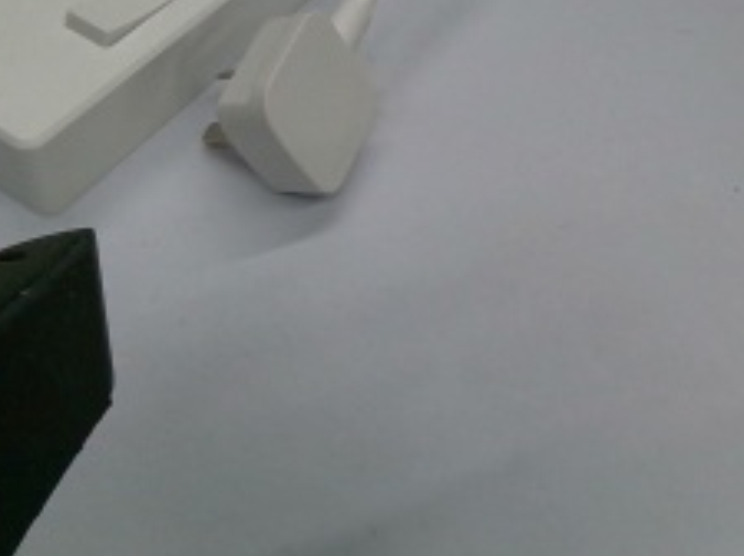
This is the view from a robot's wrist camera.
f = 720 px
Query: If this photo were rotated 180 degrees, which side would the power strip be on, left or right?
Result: Right
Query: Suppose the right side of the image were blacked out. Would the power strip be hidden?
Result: No
